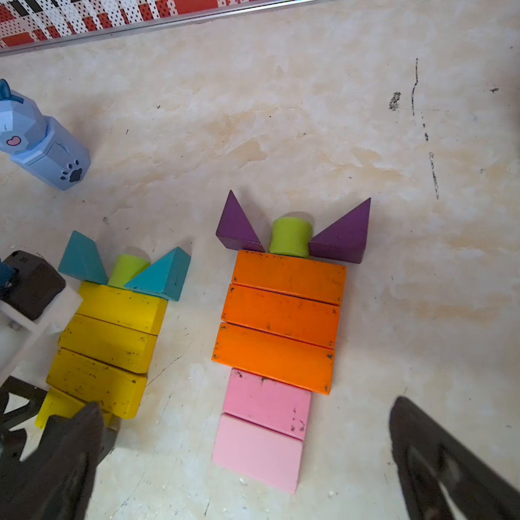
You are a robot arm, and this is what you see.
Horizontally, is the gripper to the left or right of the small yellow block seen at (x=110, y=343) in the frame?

right

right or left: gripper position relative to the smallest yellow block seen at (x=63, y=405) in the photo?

right

